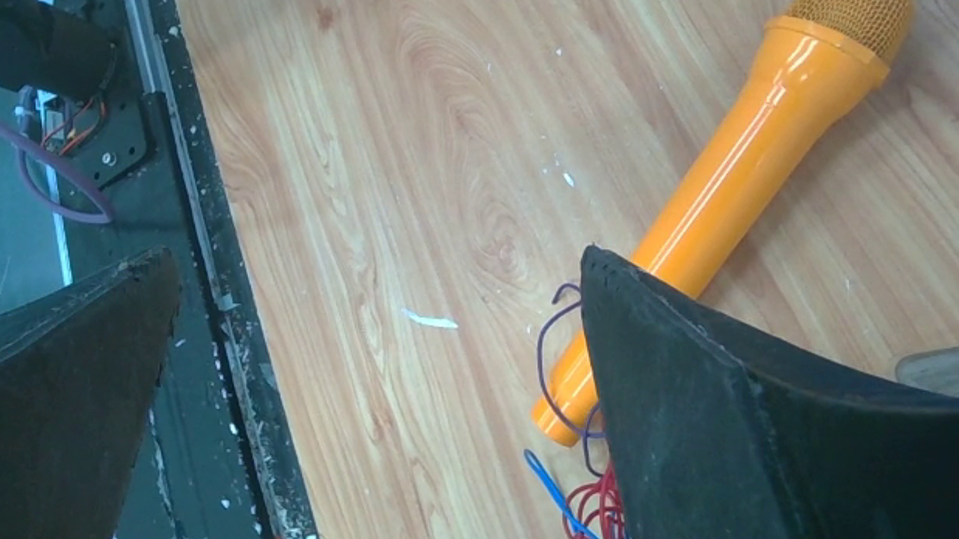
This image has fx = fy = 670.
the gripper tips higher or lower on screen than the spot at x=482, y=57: lower
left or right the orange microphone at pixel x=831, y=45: right
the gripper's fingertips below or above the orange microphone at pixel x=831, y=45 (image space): below
